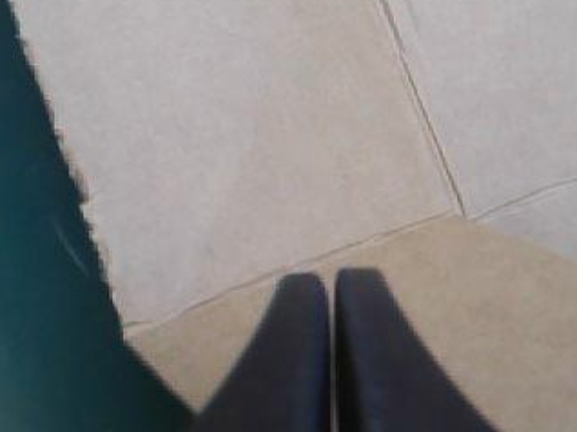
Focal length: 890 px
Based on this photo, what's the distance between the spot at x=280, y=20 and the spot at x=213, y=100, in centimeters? 3.0cm
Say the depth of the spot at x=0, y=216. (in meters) 0.244m
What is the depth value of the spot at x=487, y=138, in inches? 9.6in
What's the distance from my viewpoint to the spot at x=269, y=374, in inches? 3.6in
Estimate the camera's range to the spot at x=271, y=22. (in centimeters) 24.8cm
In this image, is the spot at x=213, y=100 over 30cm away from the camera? no
